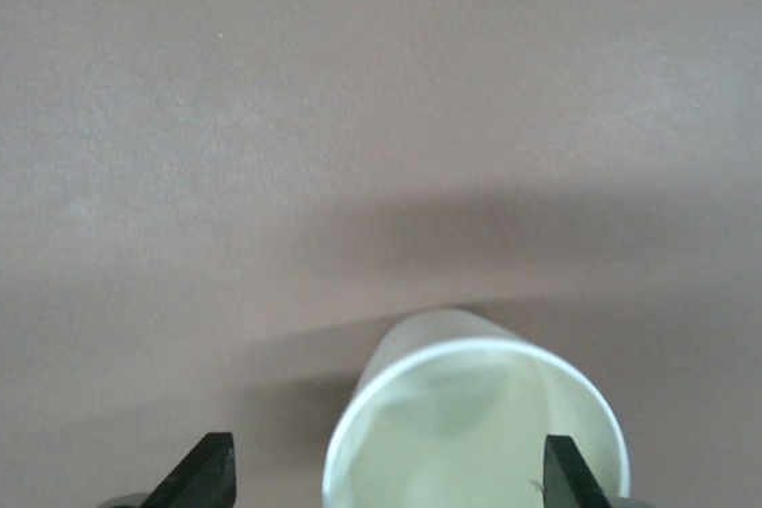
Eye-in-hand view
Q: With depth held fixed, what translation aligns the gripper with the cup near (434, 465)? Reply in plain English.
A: I'd say 1.5 centimetres to the right and 1.4 centimetres down.
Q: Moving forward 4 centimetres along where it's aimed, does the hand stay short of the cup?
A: no
